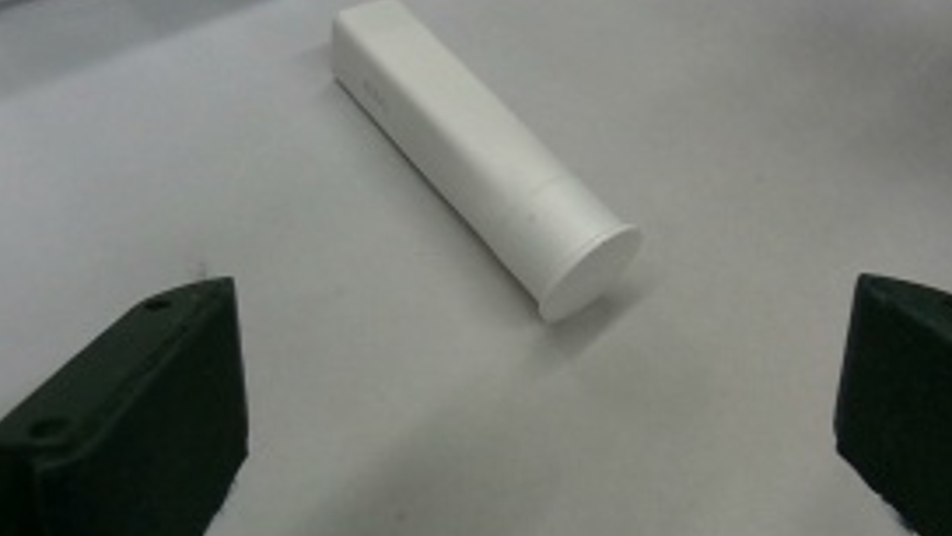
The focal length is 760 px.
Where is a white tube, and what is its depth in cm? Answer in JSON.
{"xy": [551, 232], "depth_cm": 15.2}
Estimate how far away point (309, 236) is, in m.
0.168
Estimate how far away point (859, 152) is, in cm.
22.1
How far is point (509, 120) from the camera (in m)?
0.169
